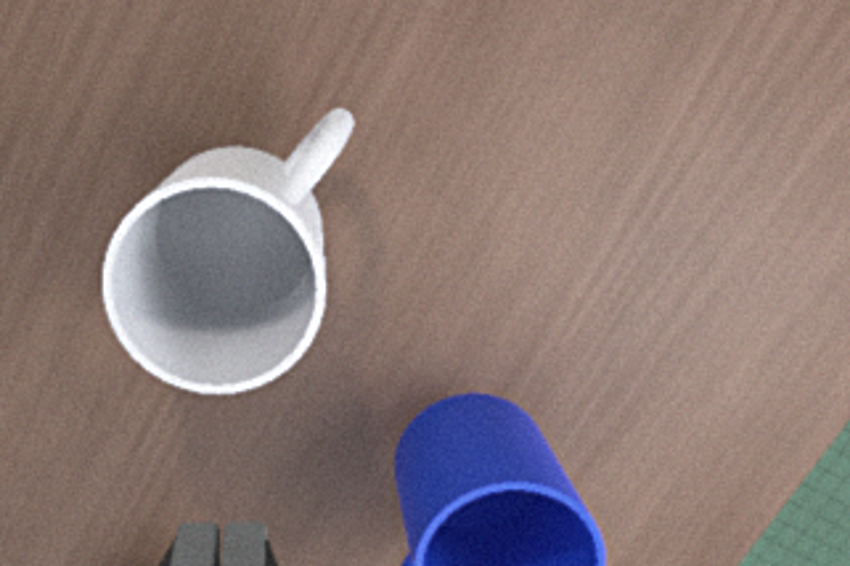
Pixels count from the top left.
Along the tool axis, the mug near (493, 540) sits beyond the tool tip by 26.4 cm.
Along the tool axis, the mug near (226, 265) sits beyond the tool tip by 28.2 cm.
Along the tool axis, the spot at pixel (509, 78) sits beyond the tool tip by 28.1 cm.
